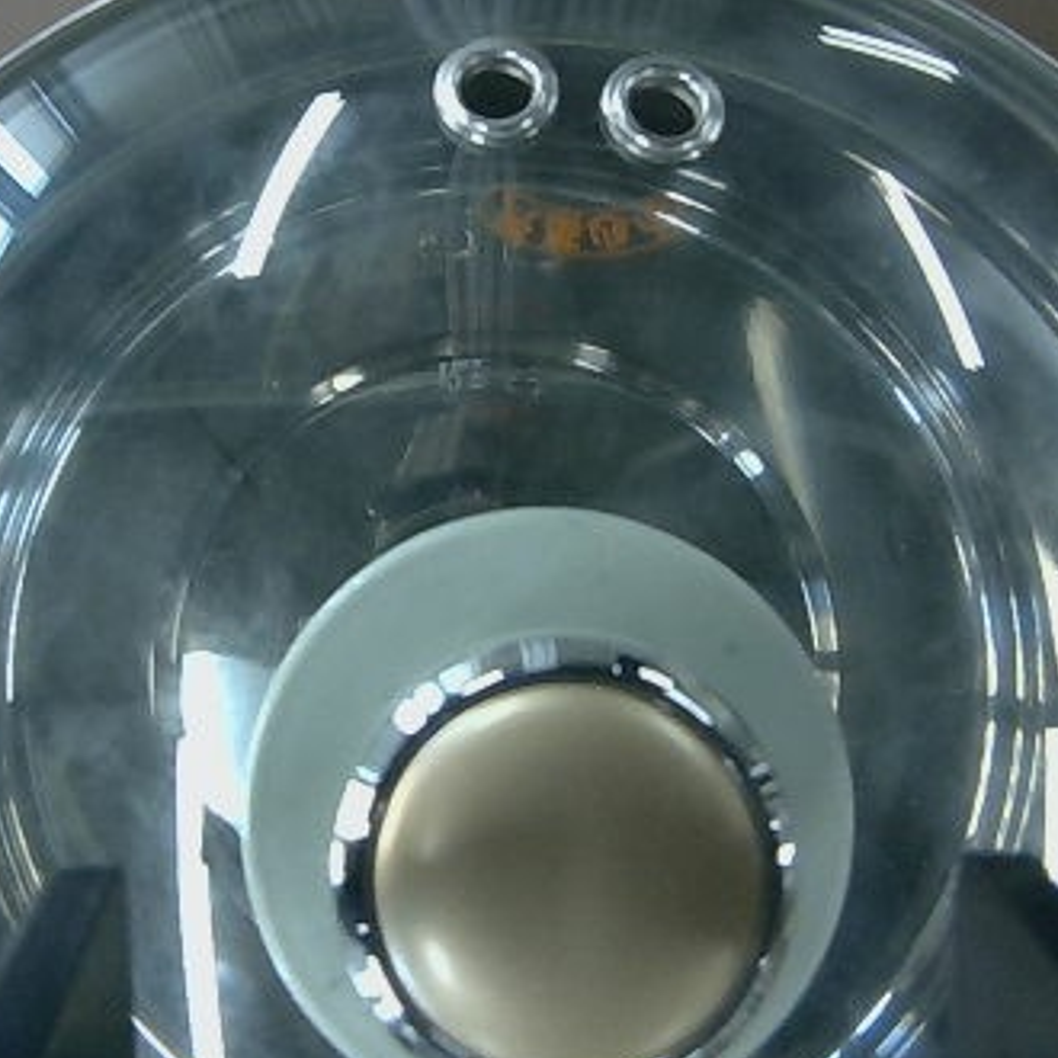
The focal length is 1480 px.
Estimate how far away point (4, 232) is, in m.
0.21
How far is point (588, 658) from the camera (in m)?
0.14
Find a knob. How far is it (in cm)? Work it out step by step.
Pixel: (575, 867)
Opposite edges: (404, 752), (730, 1012)
Apparent size = sqrt((730 - 404)**2 + (1012 - 752)**2) = 417 px
Real size ~ 3.9 cm
Depth = focal length * real size / apparent size = 1480 * 3.9 / 417 = 13.8 cm
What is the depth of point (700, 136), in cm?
22.0
